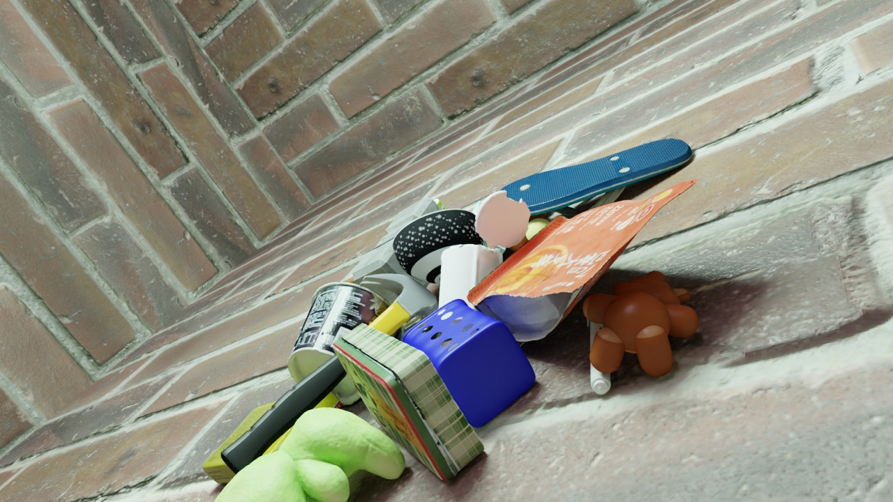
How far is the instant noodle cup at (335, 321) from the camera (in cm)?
84.3
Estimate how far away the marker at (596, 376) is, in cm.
58.9
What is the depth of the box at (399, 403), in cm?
63.1
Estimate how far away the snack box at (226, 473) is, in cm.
82.1
